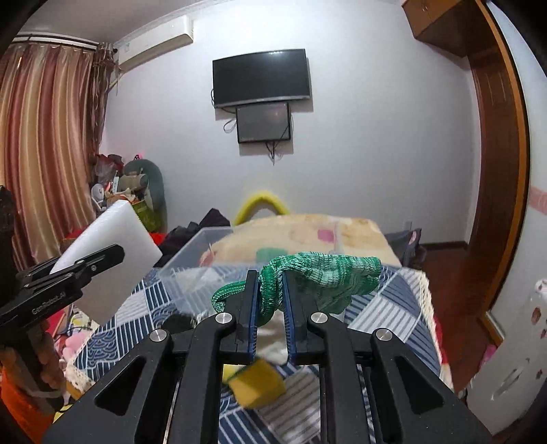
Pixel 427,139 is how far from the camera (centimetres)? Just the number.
126.1
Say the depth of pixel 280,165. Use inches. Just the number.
61.1
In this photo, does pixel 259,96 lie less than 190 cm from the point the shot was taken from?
Yes.
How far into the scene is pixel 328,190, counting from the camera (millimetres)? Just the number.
1567
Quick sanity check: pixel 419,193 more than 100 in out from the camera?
No.
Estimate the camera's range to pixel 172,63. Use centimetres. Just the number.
131.2
